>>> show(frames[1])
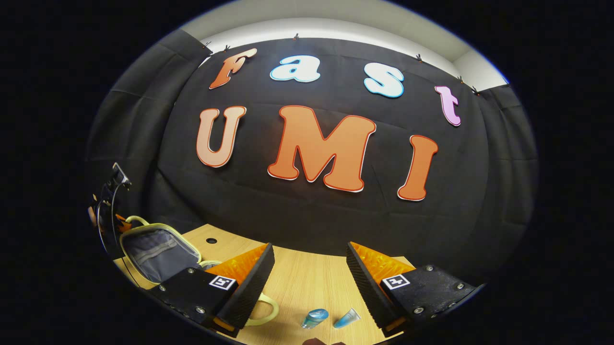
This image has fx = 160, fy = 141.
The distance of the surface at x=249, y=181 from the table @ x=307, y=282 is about 49cm.
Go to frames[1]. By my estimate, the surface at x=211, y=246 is 53cm from the camera.
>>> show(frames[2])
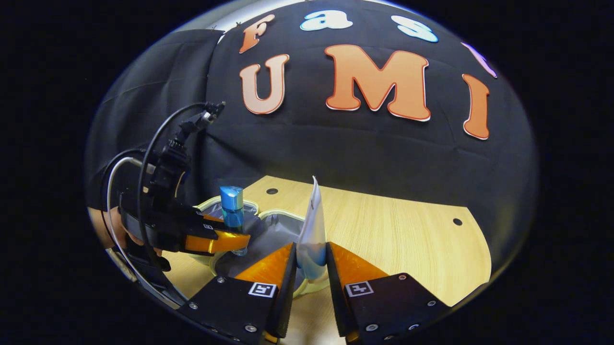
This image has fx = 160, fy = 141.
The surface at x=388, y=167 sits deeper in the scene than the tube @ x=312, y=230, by 42cm.
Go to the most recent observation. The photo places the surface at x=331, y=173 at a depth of 65cm.
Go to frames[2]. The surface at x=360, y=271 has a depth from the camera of 9cm.
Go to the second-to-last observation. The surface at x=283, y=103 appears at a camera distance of 52cm.
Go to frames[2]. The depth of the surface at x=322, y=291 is 27cm.
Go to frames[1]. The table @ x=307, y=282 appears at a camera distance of 46cm.
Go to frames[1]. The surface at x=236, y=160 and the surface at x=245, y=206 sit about 22cm from each other.
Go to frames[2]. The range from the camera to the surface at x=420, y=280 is 25cm.
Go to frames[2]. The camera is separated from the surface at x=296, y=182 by 76cm.
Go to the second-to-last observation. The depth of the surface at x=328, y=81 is 49cm.
